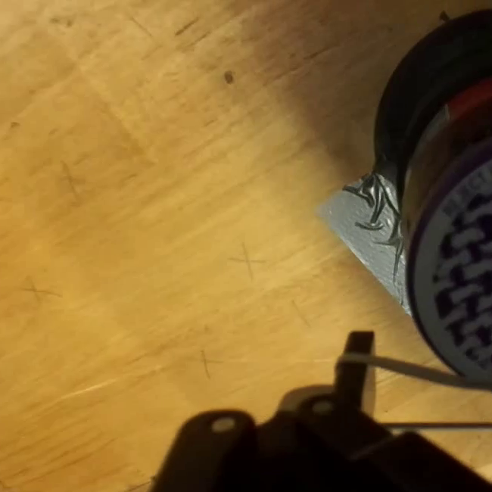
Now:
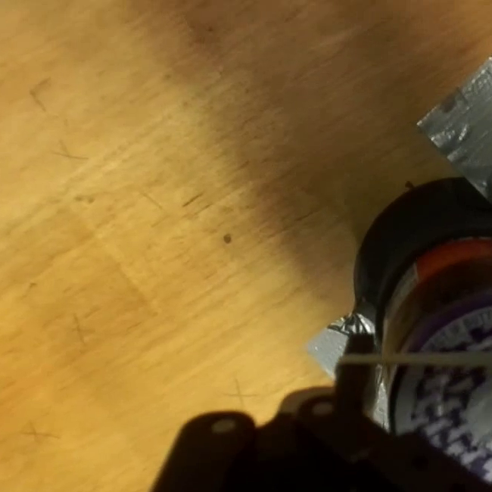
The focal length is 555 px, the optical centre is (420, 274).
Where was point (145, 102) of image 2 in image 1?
out of view
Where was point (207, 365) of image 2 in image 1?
[211, 225]
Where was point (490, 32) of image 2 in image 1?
out of view
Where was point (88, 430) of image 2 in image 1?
[89, 289]
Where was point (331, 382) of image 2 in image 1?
[346, 252]
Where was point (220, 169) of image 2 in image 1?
out of view
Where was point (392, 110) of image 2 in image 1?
out of view
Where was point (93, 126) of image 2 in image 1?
out of view
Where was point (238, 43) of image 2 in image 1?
out of view
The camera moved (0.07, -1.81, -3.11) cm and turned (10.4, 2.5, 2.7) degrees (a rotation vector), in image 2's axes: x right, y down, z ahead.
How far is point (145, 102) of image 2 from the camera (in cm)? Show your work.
In image 1: out of view, so can't triangulate
Depth by eye ≈ 25.3 cm
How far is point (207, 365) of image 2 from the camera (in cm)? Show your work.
In image 1: (211, 225)
Lens distortion: small
Without the rotation = (211, 225) rotated by (-10.4, -2.5, -2.7) degrees = (183, 337)
Parallax in y = 337 - 365 = -28 px
Pixels from centre = 337 - 274 = 63 px
Depth = (focal length · move down - pixels from centre · move ahead) / parallax = (555 · (-1.81) - 63 · (-3.11)) / (-28) = (-1004.55 - (-195.93)) / (-28) = -808.62 / (-28) = 28.9 cm
